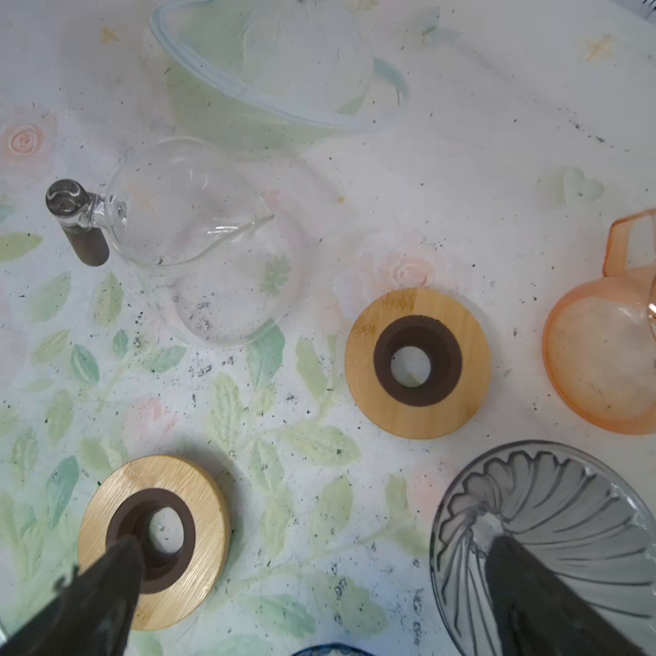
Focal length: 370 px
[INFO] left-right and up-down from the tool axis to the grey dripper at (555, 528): right: 13.8 centimetres, then down: 9.1 centimetres
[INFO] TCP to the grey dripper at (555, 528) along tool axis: 7.9 centimetres
